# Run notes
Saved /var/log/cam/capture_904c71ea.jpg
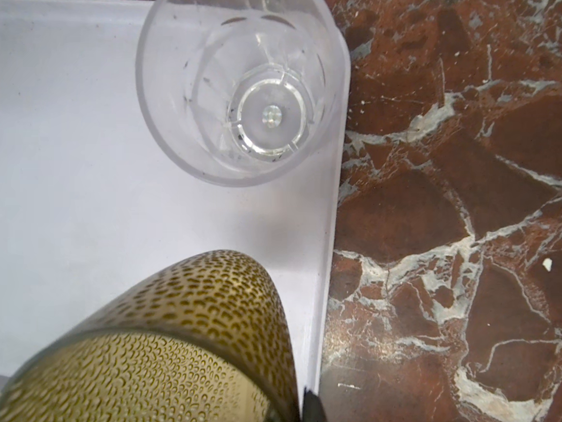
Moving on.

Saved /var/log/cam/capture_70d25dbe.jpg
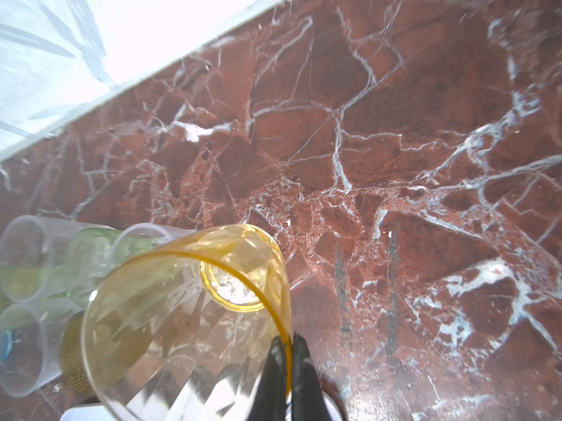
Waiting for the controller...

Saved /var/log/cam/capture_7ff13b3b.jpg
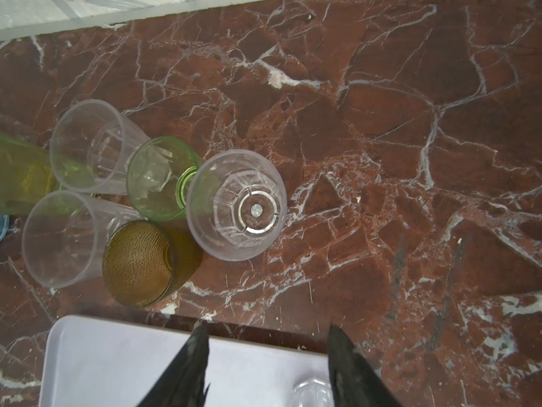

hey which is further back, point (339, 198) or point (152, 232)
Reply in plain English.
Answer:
Point (339, 198), by depth.
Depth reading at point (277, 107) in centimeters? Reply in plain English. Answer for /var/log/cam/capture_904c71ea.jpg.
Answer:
Approximately 21.6 centimeters.
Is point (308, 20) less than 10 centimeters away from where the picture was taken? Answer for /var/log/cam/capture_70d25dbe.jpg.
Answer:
No
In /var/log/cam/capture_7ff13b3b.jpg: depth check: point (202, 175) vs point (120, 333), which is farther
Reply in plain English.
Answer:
Point (120, 333) is more distant.
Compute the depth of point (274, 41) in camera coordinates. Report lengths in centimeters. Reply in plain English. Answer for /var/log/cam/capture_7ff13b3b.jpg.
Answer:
Depth: 29.5 centimeters.
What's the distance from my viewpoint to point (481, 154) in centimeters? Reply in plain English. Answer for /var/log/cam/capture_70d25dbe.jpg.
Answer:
Approximately 21.2 centimeters.
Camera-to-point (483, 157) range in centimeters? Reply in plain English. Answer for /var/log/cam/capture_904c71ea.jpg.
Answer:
Roughly 20.7 centimeters.
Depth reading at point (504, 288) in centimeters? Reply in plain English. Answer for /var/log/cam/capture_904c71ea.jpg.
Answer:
The depth is 21.0 centimeters.
